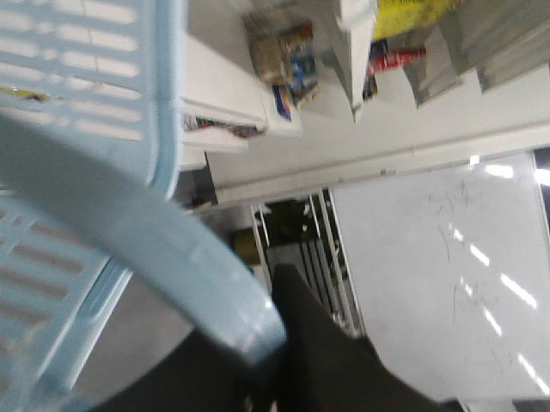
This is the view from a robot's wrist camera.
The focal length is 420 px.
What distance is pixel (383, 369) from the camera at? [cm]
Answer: About 7.1 cm.
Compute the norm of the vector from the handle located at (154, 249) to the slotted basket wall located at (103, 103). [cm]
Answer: That's roughly 22.0 cm.
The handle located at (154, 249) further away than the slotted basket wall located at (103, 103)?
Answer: no
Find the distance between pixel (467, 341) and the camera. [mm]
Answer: Approximately 2012 mm.
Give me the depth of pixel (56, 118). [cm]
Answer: Pixel (56, 118) sits about 28.7 cm away.
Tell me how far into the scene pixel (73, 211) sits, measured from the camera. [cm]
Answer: Pixel (73, 211) sits about 7.4 cm away.
